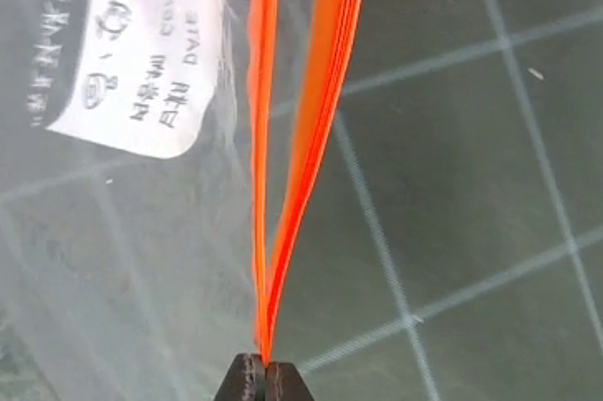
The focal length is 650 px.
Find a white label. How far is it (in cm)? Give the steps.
Pixel: (148, 70)
Edge pixels: (90, 6), (221, 35)
Size in the image = sqrt((221 - 90)^2 + (35 - 6)^2) = 134 px
True size: about 5.3 cm
Distance from the camera = focal length * true size / size in the image = 650 * 5.3 / 134 = 25.7 cm
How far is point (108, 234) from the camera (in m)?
0.26
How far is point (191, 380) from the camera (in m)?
0.26
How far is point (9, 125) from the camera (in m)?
0.24
